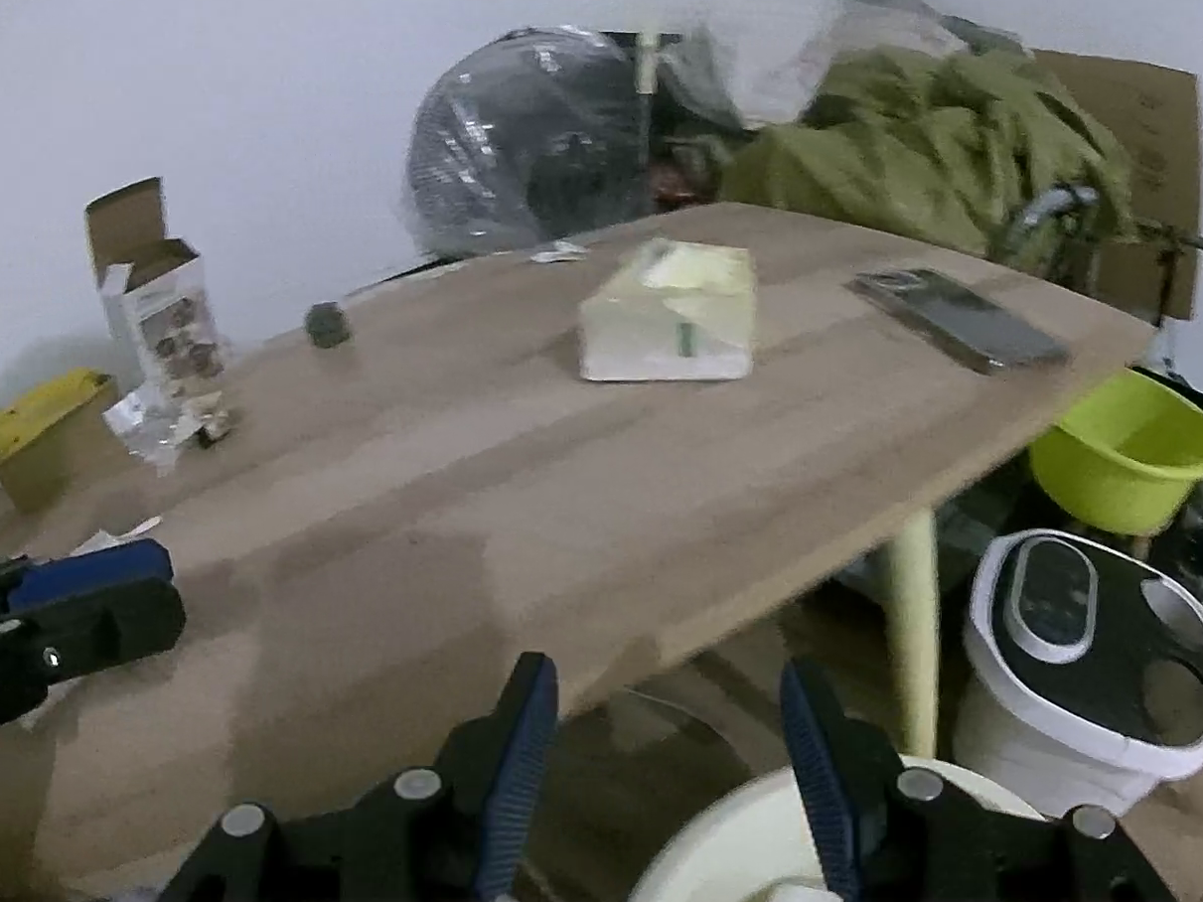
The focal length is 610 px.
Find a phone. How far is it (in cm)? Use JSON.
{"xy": [960, 320], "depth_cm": 36.6}
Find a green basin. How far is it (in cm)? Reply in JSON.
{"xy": [1124, 459], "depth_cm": 74.5}
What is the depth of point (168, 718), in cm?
16.2
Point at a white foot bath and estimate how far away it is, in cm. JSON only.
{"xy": [1084, 668], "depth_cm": 59.4}
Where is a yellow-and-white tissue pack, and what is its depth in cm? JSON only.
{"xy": [672, 320], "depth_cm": 32.4}
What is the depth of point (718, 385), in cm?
33.8
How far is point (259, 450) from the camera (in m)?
0.334
